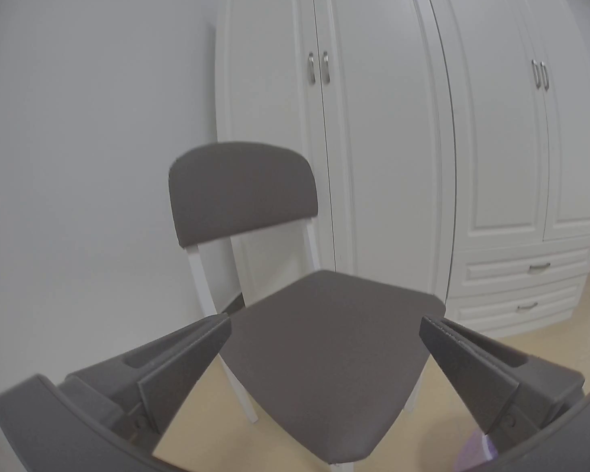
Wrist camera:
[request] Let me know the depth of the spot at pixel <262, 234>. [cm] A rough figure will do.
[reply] 75 cm.
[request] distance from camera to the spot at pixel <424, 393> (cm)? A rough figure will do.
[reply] 53 cm.
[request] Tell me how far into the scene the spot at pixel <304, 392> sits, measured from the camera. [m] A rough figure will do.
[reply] 0.25 m.
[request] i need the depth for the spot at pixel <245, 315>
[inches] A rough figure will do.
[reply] 17 in.
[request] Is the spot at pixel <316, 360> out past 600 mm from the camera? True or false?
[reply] False.
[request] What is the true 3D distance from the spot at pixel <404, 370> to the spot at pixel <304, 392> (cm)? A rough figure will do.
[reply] 14 cm.
